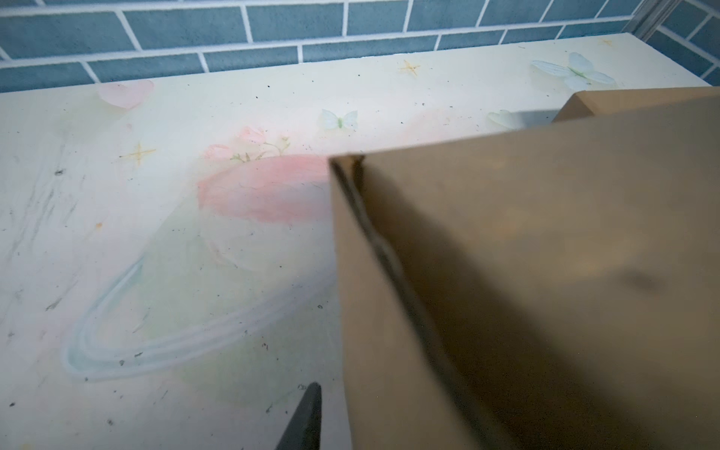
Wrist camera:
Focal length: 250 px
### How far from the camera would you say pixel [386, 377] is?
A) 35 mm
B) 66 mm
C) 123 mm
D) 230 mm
B) 66 mm

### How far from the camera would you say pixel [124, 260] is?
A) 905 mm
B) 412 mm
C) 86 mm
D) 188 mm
D) 188 mm

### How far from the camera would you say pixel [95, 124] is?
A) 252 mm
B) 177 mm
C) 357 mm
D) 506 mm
A) 252 mm

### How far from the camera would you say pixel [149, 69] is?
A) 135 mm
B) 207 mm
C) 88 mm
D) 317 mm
D) 317 mm

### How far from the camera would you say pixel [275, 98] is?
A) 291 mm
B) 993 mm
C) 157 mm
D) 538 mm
A) 291 mm

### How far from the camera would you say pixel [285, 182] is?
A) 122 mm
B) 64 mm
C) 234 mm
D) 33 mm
C) 234 mm

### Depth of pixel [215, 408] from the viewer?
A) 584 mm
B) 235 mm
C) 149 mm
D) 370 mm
C) 149 mm

